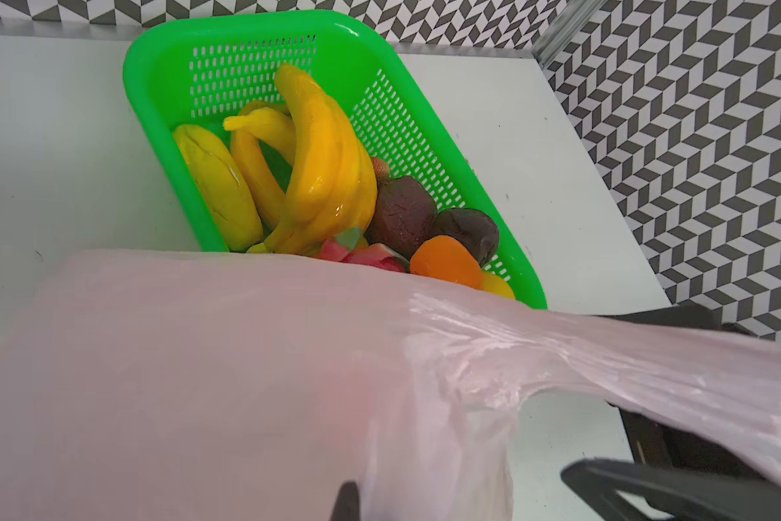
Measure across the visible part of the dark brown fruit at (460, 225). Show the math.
True span ≈ 5.7 cm
Edges: (440, 212), (497, 248)
Apparent span = √((497 − 440)² + (248 − 212)²) = 67 px
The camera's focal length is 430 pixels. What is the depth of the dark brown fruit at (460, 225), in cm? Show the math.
Distance = focal length × true span ÷ apparent span = 430 × 5.7 ÷ 67 = 36.6 cm
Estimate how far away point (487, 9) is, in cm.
65.5
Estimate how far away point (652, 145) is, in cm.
67.3
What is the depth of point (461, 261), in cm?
33.4
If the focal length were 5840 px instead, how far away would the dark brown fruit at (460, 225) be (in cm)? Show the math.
Distance = focal length × true span ÷ apparent span = 5840 × 5.7 ÷ 67 = 496.8 cm
